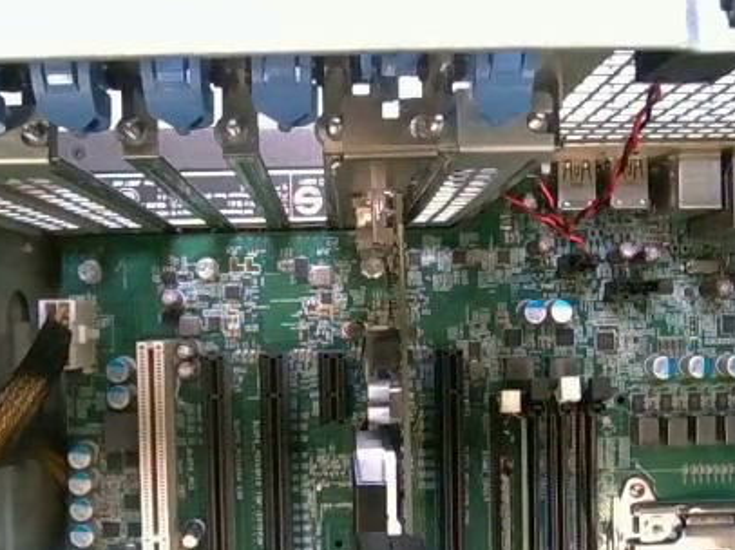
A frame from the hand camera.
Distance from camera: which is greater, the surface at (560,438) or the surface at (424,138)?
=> The surface at (560,438)
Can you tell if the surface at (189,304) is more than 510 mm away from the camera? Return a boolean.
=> False
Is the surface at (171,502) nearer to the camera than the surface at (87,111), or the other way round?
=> The surface at (87,111)
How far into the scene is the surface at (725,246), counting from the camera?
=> 260 mm
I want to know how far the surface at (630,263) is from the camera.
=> 254 mm
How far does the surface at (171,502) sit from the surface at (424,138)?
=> 156 mm
